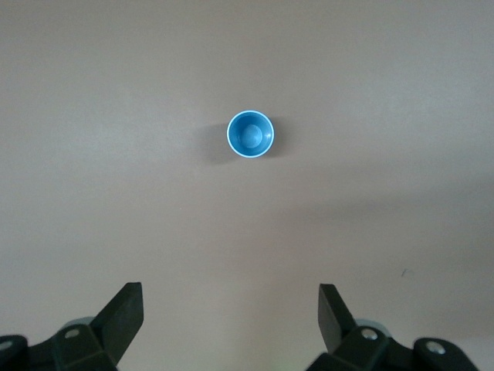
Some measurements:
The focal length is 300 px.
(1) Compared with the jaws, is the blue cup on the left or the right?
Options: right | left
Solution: right
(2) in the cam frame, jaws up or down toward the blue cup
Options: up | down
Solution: up
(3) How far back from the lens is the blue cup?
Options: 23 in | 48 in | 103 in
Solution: 23 in
